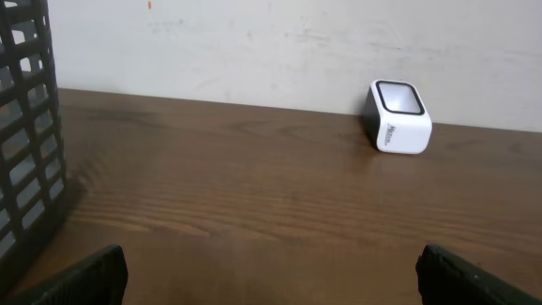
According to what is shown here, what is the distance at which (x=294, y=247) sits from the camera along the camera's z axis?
1.033 feet

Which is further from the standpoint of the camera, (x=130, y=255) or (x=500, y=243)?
(x=500, y=243)

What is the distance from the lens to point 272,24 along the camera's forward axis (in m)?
0.531

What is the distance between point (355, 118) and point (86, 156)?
470 mm

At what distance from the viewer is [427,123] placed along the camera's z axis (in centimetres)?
48.0

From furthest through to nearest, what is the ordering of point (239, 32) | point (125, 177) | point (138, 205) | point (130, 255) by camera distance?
point (239, 32)
point (125, 177)
point (138, 205)
point (130, 255)

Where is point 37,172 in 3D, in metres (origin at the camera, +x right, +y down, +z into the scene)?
(-0.199, 0.017, 0.255)

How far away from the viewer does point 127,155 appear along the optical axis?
1.376 feet

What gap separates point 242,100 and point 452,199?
1.296ft

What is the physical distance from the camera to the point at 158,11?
513 mm

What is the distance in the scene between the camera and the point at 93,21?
0.516 meters

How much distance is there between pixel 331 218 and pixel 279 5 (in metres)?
0.366

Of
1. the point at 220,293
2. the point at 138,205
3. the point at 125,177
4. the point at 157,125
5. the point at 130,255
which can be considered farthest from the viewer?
the point at 157,125

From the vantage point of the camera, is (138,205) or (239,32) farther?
(239,32)

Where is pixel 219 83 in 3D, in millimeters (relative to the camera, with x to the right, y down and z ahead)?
(-98, -132, 583)

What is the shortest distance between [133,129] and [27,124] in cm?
24.0

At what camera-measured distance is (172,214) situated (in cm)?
33.6

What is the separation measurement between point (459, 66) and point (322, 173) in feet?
1.229

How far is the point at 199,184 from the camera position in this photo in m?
0.383

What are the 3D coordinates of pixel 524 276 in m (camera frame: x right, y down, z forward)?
(0.264, 0.129, 0.314)

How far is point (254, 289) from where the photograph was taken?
269mm

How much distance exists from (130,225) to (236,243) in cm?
11.3

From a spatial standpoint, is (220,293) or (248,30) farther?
(248,30)
